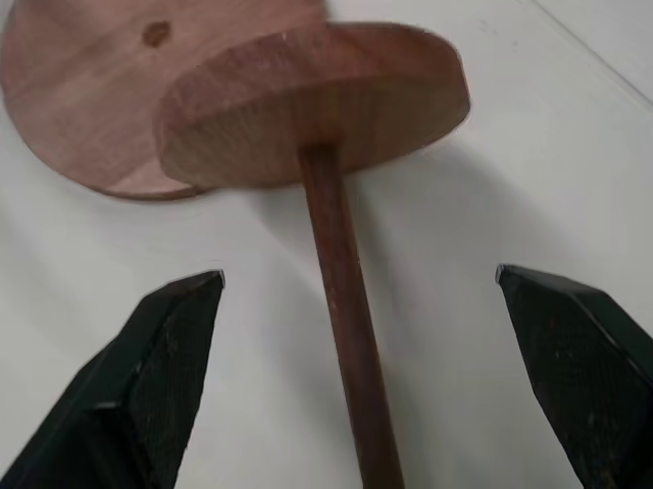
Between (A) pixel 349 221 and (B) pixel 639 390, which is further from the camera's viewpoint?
(A) pixel 349 221

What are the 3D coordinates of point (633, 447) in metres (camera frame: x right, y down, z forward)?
(0.046, 0.030, 0.059)

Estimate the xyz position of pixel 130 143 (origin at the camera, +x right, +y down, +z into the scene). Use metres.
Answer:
(-0.078, -0.041, 0.164)

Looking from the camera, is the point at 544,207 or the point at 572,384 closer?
the point at 572,384

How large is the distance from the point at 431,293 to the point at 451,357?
0.077 ft

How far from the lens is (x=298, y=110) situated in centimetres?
9.4

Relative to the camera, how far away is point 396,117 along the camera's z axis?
0.366 ft

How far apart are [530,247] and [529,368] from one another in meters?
0.081

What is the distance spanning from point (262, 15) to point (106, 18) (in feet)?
0.230

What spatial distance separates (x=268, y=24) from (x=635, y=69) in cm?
15.9

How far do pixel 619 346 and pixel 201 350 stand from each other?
7.5cm

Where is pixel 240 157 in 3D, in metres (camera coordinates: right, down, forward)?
(-0.024, -0.026, 0.119)

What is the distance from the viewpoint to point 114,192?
0.161 meters

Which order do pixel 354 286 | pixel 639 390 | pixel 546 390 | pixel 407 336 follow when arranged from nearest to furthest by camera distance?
pixel 639 390 → pixel 546 390 → pixel 354 286 → pixel 407 336

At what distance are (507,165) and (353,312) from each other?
9.6 cm

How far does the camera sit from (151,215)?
16.7 cm

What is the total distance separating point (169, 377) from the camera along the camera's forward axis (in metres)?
0.068

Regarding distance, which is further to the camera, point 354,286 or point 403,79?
point 354,286

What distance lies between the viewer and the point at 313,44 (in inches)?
3.25

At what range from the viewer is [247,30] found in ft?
0.566

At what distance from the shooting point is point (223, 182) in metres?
0.144

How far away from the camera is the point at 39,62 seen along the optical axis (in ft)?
0.574

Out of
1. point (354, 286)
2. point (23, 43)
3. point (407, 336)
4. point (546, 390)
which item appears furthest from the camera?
point (23, 43)
